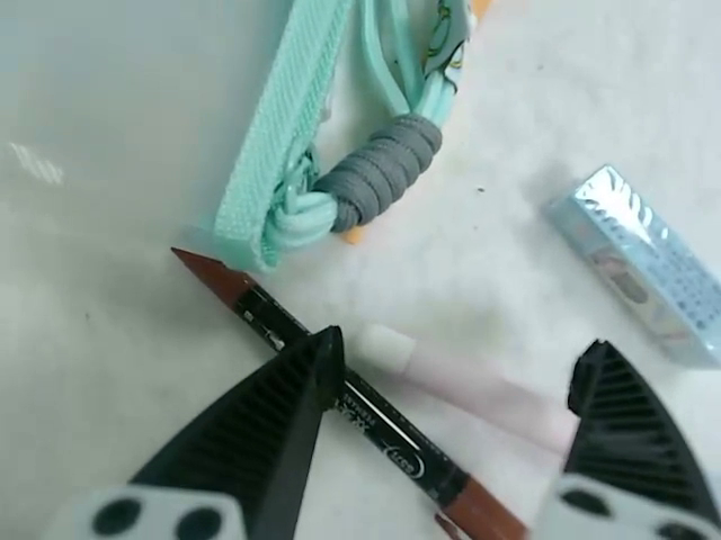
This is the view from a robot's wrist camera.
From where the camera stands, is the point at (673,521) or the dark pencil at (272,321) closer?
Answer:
the point at (673,521)
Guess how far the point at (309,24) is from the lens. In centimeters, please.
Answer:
13.6 centimetres
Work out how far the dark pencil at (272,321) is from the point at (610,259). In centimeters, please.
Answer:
9.4 centimetres
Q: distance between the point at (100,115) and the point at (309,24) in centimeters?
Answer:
7.0 centimetres
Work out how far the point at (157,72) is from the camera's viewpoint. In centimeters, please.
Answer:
15.6 centimetres
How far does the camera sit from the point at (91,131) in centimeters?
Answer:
15.2 centimetres
